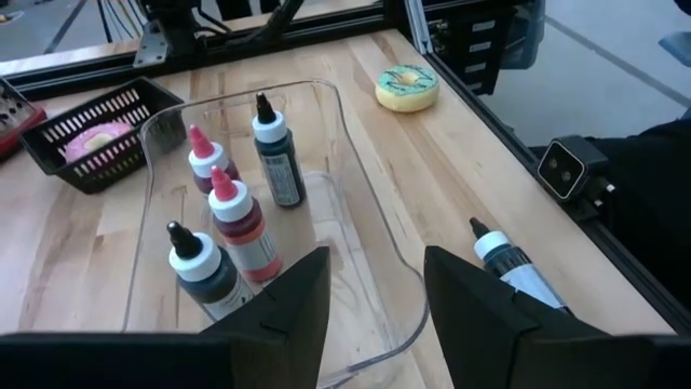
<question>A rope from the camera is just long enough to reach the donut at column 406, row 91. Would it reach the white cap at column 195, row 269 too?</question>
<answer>yes</answer>
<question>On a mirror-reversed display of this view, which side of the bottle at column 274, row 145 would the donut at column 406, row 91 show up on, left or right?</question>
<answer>left</answer>
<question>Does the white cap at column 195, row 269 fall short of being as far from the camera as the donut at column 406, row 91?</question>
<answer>yes</answer>
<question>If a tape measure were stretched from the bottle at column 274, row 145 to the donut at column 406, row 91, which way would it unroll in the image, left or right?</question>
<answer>right</answer>
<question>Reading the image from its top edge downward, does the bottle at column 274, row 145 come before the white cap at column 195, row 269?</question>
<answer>yes</answer>
